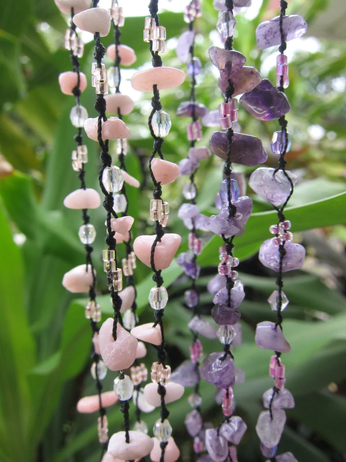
| width (the purple amethyst stone bead at x=265, y=102) (inches) | 0.4 |
| range to the purple amethyst stone bead at x=265, y=102 (inches) | 3.8 |
| longest extent of the pink opal stone bead at x=157, y=78 (inches) | 0.4 |
| range to the pink opal stone bead at x=157, y=78 (inches) | 3.7 |
| depth reading for the light lavender stone bead at x=271, y=427 (inches) | 4.5 |
